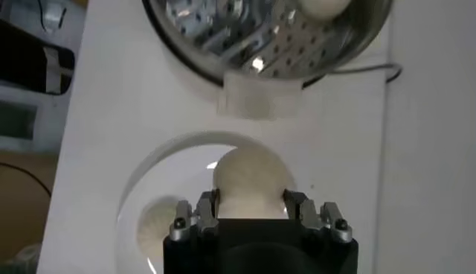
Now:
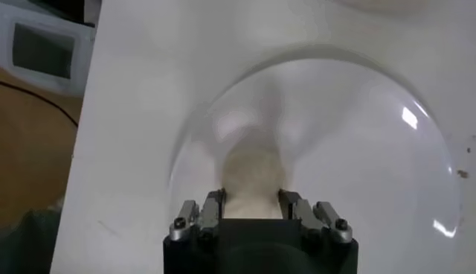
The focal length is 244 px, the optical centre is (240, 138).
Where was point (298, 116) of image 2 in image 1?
[198, 178]
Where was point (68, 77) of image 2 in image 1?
[31, 138]
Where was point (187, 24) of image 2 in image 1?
[124, 126]
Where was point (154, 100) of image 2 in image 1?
[104, 177]
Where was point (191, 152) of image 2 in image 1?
[129, 209]
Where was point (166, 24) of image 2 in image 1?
[110, 128]
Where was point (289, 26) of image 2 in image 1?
[190, 122]
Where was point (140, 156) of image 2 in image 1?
[96, 214]
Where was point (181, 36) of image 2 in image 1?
[120, 134]
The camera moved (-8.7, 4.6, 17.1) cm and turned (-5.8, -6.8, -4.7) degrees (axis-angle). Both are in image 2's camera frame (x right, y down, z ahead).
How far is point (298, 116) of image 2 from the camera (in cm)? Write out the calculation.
In image 1: (198, 178)
Lens distortion: small
Without the rotation = (198, 178) rotated by (5.8, 6.8, 4.7) degrees = (226, 150)
Shift in x = 226 - 298 = -72 px
Pixels from centre = 226 - 240 = -14 px
Depth = (focal length * move right - pixels from centre * move ahead) / shift = (244 * (-8.7) - (-14) * 17.1) / (-72) = (-2122.8 - (-239.4)) / (-72) = -1883.4 / (-72) = 26.2 cm
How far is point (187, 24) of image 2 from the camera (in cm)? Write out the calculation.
In image 1: (124, 126)
Lens distortion: small
Without the rotation = (124, 126) rotated by (5.8, 6.8, 4.7) degrees = (159, 94)
Shift in y = 94 - 24 = 70 px
Pixels from centre = 94 - 138 = -44 px
Depth = (focal length * move down - pixels from centre * move ahead) / shift = (244 * 4.6 - (-44) * 17.1) / 70 = (1122.4 - (-752.4)) / 70 = 1874.8 / 70 = 26.8 cm
